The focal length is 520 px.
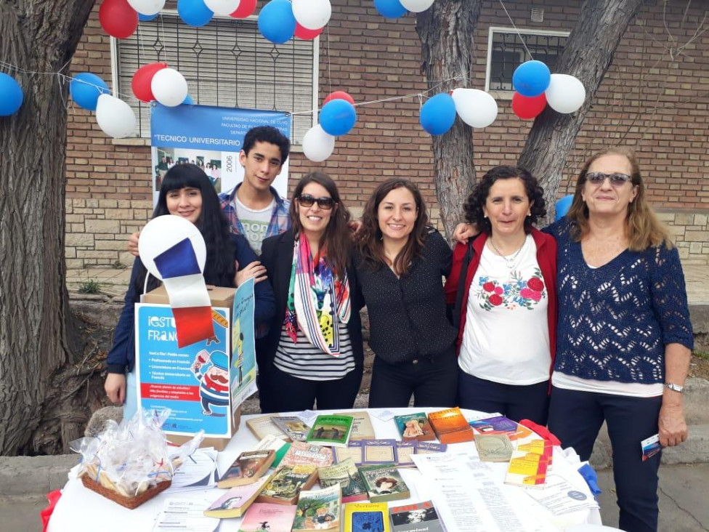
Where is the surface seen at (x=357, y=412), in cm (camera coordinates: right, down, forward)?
(1, 60, 212)

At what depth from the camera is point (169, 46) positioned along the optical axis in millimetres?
6402

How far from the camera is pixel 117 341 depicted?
2.16 metres

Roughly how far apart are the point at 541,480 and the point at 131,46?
263 inches

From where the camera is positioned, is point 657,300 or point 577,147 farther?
point 577,147

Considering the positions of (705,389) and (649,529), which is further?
(705,389)

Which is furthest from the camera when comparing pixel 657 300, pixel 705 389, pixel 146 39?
pixel 146 39

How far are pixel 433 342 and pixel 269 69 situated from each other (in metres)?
5.26

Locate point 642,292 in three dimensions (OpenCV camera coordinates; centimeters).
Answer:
(114, 11, 205)

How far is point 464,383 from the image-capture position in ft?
7.98

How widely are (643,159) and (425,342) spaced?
21.1 feet

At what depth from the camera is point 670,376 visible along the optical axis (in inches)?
80.7

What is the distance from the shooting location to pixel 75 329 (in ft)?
12.1

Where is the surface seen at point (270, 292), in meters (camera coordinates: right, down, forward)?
(-0.37, 0.12, 2.28)

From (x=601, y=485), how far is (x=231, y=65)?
5.96 meters

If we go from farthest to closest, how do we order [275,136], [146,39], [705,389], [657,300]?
[146,39], [705,389], [275,136], [657,300]

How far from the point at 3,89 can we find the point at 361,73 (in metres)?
4.59

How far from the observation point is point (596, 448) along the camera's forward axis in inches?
134

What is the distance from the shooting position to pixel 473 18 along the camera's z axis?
3.34 meters

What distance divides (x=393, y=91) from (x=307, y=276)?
195 inches

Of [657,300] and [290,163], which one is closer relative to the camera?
[657,300]

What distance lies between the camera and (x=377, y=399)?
250 centimetres

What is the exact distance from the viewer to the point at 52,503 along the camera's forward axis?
153 centimetres
